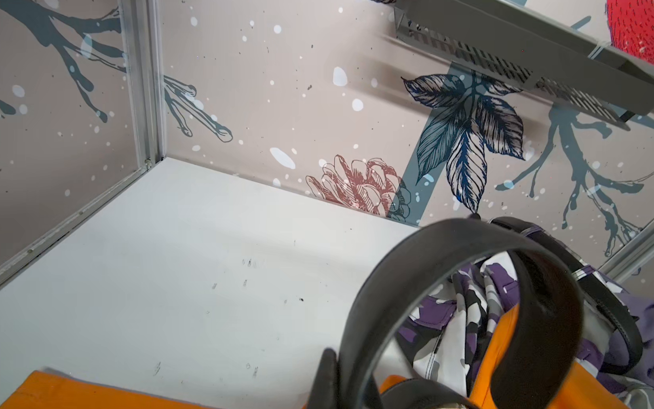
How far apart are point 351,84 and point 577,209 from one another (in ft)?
2.083

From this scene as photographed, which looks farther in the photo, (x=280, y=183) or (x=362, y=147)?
(x=280, y=183)

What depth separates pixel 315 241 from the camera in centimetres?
50.0

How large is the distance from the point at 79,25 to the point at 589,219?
1087 millimetres

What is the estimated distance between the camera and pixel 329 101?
55.3cm

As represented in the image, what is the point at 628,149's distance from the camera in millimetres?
556

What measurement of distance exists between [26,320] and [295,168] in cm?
45.4

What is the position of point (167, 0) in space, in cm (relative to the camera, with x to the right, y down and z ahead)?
(-27.3, -32.8, 48.0)

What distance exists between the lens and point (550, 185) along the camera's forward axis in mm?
615

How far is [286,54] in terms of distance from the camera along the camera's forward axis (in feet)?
1.687

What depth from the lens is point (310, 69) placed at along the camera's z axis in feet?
1.722

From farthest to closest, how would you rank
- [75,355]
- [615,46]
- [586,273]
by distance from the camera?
[615,46] → [586,273] → [75,355]

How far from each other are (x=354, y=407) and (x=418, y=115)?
1.875ft

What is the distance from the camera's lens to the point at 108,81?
18.52 inches

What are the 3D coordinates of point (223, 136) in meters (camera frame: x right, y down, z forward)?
(-0.223, -0.139, 0.597)

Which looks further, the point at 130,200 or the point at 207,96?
the point at 207,96

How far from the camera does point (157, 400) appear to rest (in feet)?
0.852

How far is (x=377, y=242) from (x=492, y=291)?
0.220 m

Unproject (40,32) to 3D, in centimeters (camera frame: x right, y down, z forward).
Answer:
(-35.3, -19.9, 35.2)

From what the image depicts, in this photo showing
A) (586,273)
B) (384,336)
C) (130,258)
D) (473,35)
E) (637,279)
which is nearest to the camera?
(384,336)

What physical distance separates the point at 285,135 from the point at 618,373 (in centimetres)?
68.6

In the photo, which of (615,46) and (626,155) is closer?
(615,46)

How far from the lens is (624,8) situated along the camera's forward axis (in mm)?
442
